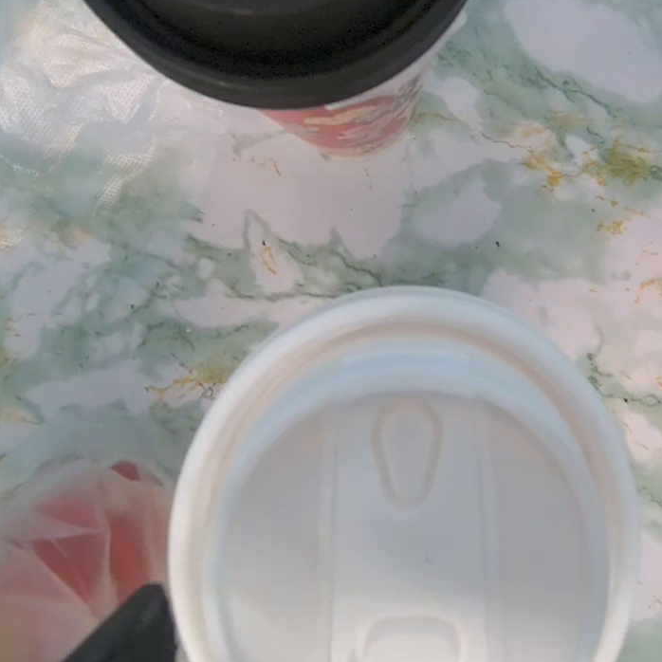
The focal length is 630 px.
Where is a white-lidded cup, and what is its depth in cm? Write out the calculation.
Position in the image: (408, 508)
Edge pixels: (174, 505), (632, 587)
Apparent span = √((632 − 174)² + (587 − 505)²) = 465 px
Real span ≈ 8.4 cm
Depth = focal length × real span ÷ apparent span = 630 × 8.4 ÷ 465 = 11.4 cm
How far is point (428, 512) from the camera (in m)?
0.110
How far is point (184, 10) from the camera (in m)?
0.114
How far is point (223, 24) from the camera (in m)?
0.116
